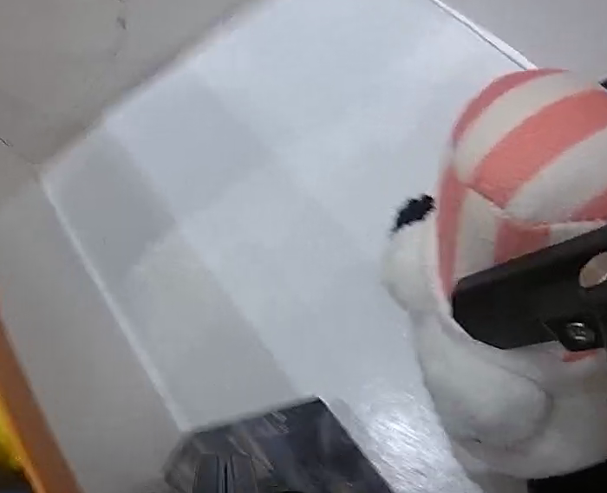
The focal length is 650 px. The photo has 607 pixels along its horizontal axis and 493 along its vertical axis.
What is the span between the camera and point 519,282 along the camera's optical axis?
4.48 inches

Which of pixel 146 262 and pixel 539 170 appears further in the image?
pixel 146 262

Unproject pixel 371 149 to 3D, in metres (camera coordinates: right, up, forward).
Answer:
(0.029, 0.041, 0.271)

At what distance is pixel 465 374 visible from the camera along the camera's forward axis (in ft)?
0.465

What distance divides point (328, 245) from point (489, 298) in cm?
13.7

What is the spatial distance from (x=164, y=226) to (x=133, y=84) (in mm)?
88

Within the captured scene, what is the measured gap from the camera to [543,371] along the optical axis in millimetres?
133

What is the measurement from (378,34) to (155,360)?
0.181m

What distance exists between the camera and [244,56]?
0.311m

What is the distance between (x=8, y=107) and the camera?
11.05 inches

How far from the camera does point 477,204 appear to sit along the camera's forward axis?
0.404 ft

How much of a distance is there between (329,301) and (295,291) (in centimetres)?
1.5

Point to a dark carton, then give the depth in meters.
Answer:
(310, 444), 0.186 meters

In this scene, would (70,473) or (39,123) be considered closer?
(70,473)

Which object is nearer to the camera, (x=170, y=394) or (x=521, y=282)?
(x=521, y=282)

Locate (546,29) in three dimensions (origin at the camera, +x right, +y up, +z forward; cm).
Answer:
(10.4, 9.3, 25.0)

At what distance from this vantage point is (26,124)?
0.293 metres

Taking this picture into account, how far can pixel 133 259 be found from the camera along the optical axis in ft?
0.903
